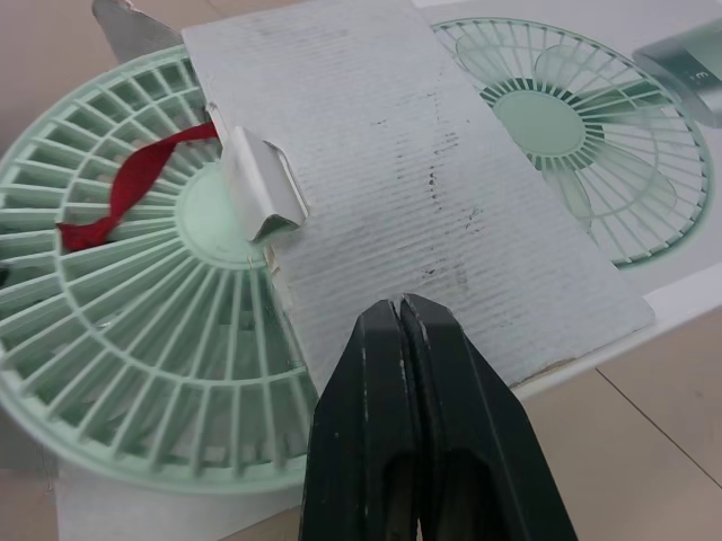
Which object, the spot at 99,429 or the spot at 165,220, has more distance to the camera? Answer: spot at 165,220
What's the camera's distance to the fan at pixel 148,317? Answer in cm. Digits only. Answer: 11.0
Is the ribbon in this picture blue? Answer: No, the ribbon is red.
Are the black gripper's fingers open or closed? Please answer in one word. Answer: Closed
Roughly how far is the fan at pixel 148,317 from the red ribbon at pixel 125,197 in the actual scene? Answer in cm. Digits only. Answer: 3.7
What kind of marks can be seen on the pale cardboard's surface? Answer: Dark specks and scuffs
